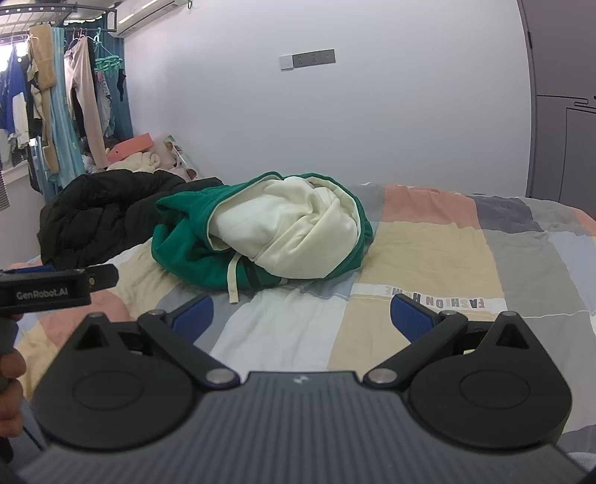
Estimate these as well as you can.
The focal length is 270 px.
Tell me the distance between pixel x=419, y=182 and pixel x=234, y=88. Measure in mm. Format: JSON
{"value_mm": 1310}

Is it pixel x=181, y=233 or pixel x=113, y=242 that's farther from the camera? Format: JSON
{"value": "pixel x=113, y=242"}

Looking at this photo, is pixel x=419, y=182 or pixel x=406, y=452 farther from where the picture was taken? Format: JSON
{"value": "pixel x=419, y=182"}

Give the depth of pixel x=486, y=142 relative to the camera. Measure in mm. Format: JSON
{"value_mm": 1319}

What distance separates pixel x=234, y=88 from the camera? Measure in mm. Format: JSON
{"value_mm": 1572}

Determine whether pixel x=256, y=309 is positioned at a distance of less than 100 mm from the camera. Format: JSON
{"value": false}

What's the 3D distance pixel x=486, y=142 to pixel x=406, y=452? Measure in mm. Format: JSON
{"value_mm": 1771}

